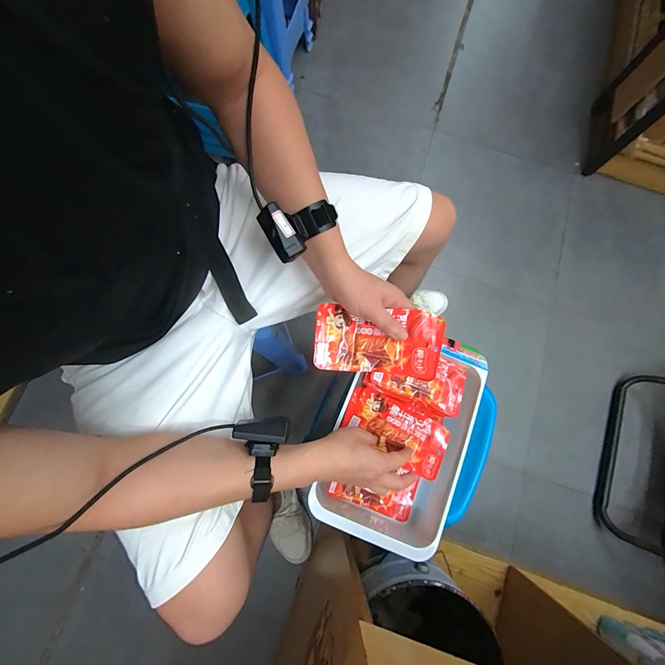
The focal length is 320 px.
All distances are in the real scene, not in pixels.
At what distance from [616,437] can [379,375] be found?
3.510 feet

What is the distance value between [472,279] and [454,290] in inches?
3.02

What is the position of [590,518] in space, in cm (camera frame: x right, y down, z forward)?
(82.9, 59.8, 101.9)

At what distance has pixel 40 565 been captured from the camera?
2.932 ft

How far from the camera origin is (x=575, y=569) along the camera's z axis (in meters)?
0.974

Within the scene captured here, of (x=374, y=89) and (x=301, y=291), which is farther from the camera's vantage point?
(x=374, y=89)

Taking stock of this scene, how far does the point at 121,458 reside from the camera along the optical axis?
1.173 feet

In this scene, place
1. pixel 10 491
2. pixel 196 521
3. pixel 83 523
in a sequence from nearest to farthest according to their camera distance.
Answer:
pixel 10 491 < pixel 83 523 < pixel 196 521

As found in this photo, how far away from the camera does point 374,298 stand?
1.405 feet

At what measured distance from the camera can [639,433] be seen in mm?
1075

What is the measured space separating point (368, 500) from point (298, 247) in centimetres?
45.7

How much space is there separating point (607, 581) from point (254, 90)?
150.3 cm

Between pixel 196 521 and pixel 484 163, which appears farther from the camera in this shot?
pixel 484 163

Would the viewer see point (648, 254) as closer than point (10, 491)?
No

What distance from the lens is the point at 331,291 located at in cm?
44.1

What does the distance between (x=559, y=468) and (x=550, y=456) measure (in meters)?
0.046

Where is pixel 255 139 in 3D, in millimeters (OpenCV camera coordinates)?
(-91, -228, 375)

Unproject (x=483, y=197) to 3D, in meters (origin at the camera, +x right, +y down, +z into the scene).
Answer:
(0.583, -0.519, 1.221)

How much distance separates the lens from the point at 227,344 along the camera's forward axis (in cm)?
46.8

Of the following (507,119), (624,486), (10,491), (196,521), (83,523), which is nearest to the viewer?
(10,491)

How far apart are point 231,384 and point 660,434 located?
1420mm

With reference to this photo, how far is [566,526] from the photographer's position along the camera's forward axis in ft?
3.333

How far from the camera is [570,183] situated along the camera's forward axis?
132.0cm
